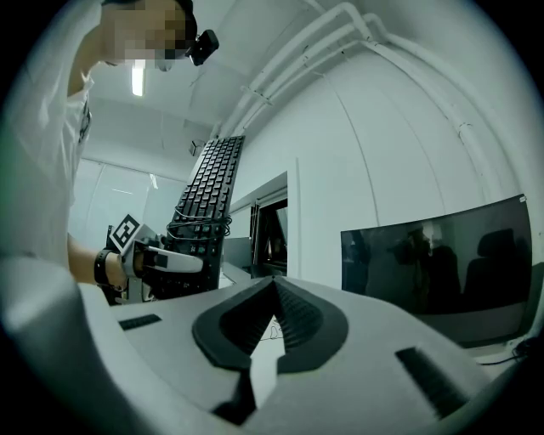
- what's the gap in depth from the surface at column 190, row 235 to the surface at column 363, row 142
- The surface at column 363, row 142 sits 346 millimetres further back.
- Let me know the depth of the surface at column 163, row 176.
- The surface at column 163, row 176 sits about 2082 millimetres away.
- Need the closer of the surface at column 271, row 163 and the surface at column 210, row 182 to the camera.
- Closer: the surface at column 210, row 182
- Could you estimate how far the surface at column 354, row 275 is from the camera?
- Its depth is about 357 millimetres.
